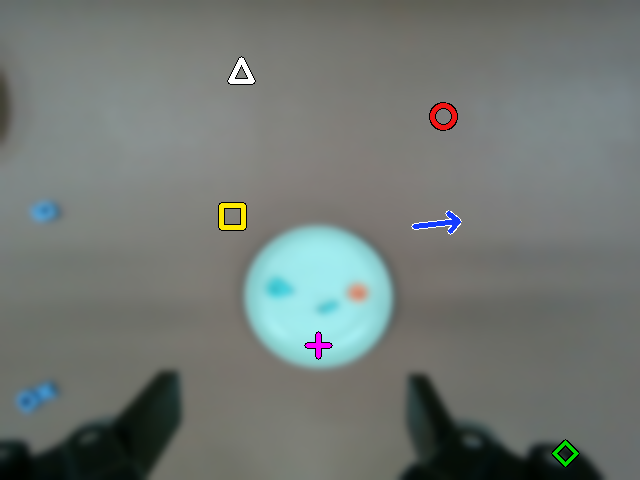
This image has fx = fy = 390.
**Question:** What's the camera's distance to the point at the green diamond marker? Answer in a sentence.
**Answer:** The depth is 95 mm.

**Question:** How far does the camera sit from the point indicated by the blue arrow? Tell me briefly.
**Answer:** Maybe 522 mm.

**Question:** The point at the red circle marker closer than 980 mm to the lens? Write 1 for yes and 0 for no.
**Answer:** 1

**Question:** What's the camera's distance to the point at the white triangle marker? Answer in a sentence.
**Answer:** The depth is 500 mm.

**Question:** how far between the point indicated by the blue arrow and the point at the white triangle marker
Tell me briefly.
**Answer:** Around 349 mm, point to point.

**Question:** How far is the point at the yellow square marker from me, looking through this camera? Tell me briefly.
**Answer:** Estimated at 535 mm.

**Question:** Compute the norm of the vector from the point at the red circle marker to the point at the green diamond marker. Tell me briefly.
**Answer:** 468 mm or so.

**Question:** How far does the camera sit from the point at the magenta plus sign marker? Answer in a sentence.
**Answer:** It's 554 mm away.

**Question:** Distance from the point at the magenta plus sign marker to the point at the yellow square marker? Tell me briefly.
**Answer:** roughly 219 mm

